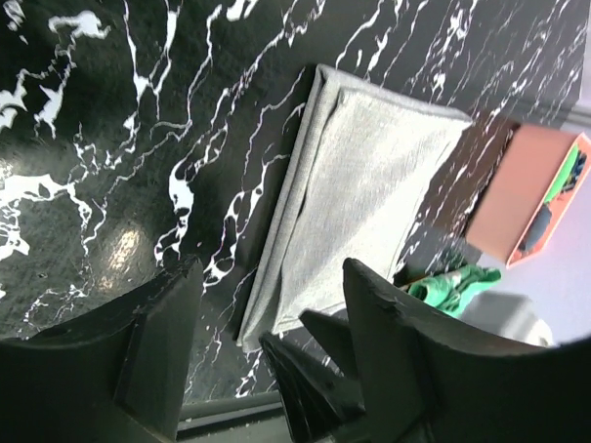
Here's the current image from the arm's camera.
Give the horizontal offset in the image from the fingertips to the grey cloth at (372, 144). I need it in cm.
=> About 8.3 cm right.
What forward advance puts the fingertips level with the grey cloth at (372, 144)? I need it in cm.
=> Still 18.2 cm.
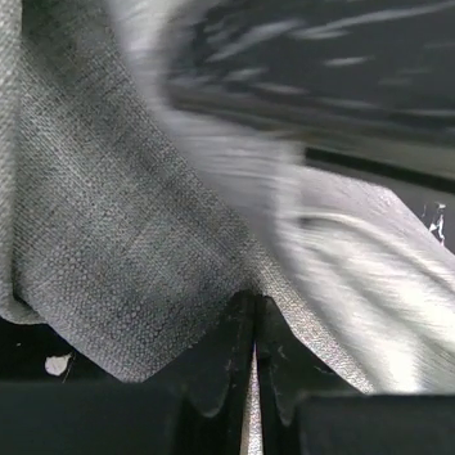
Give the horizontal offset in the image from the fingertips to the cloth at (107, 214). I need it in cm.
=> About 3.7 cm left.
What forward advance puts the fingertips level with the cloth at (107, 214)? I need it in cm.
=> Still 0.6 cm.
